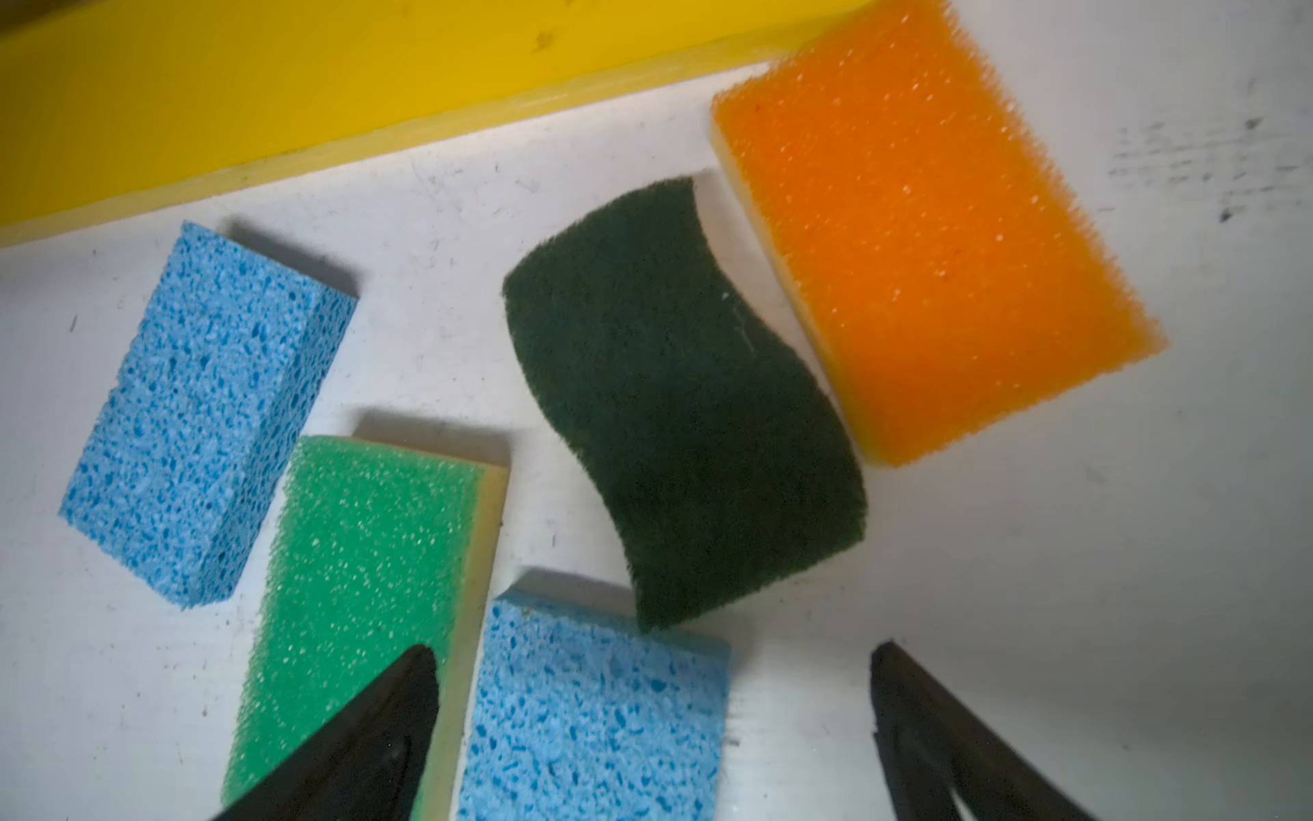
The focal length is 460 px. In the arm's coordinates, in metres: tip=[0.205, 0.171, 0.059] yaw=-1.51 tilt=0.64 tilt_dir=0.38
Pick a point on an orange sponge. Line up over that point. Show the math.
Orange sponge: pixel (924, 235)
Where the gripper would land: (673, 619)
Error right in the image: about 0.068 m
Error up in the image: about 0.095 m
Image right, in the arm's axes = (cos(yaw), sin(yaw)) = (cos(-1.51), sin(-1.51)) = (0.061, -0.998)
Image up, in the arm's axes = (-sin(yaw), cos(yaw)) = (0.998, 0.061)
Move = error right * image right + error up * image up = 0.068 * (0.061, -0.998) + 0.095 * (0.998, 0.061) = (0.099, -0.062) m
New position = tip + move = (0.205, 0.171) + (0.099, -0.062) = (0.304, 0.109) m
Distance to move = sqrt(0.099^2 + (-0.062)^2) = 0.117 m
Lined up before the move (within 0.02 m)? 0.117 >= 0.02, so no
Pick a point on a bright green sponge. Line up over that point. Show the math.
Bright green sponge: pixel (370, 582)
Where the gripper would land: (673, 619)
Error right in the image: about -0.097 m
Error up in the image: about 0.005 m
Image right, in the arm's axes = (cos(yaw), sin(yaw)) = (cos(-1.51), sin(-1.51)) = (0.061, -0.998)
Image up, in the arm's axes = (-sin(yaw), cos(yaw)) = (0.998, 0.061)
Move = error right * image right + error up * image up = -0.097 * (0.061, -0.998) + 0.005 * (0.998, 0.061) = (-0.001, 0.097) m
New position = tip + move = (0.205, 0.171) + (-0.001, 0.097) = (0.204, 0.268) m
Distance to move = sqrt((-0.001)^2 + 0.097^2) = 0.097 m
Lined up before the move (within 0.02 m)? 0.097 >= 0.02, so no
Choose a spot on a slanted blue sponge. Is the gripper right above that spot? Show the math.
Slanted blue sponge: pixel (206, 412)
Where the gripper would land: (673, 619)
Error right in the image: about -0.178 m
Error up in the image: about 0.057 m
Image right, in the arm's axes = (cos(yaw), sin(yaw)) = (cos(-1.51), sin(-1.51)) = (0.061, -0.998)
Image up, in the arm's axes = (-sin(yaw), cos(yaw)) = (0.998, 0.061)
Move = error right * image right + error up * image up = -0.178 * (0.061, -0.998) + 0.057 * (0.998, 0.061) = (0.046, 0.181) m
New position = tip + move = (0.205, 0.171) + (0.046, 0.181) = (0.251, 0.352) m
Distance to move = sqrt(0.046^2 + 0.181^2) = 0.187 m
Lined up (within 0.02 m)? 0.187 >= 0.02, so no
